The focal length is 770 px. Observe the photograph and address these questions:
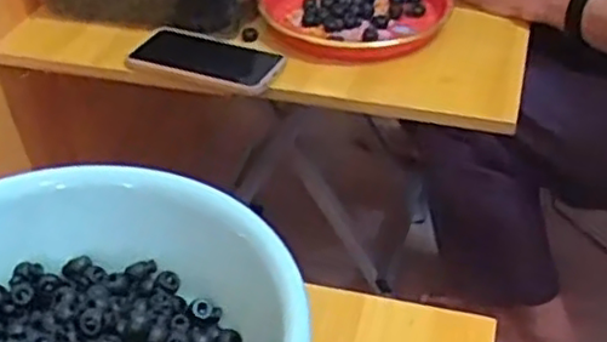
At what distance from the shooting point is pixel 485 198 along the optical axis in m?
0.98

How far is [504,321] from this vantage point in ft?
3.67

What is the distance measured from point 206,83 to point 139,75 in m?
0.08

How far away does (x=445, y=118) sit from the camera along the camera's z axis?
2.533ft

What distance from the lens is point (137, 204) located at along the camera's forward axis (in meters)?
0.54

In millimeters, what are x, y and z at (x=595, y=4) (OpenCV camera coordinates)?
(301, -171, 815)

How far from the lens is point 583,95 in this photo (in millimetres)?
884

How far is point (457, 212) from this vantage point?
1.01 metres

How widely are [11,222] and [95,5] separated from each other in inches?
17.74

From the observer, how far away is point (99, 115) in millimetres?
1235

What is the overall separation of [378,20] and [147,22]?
0.27 meters

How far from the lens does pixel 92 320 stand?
1.600 feet

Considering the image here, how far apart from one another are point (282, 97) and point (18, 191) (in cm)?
35.0

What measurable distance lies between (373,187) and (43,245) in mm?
876

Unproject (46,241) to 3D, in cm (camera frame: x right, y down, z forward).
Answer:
(-18.5, 5.1, 54.6)

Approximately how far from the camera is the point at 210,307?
1.744 feet

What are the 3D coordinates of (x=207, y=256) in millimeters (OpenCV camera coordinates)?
(-68, 60, 535)
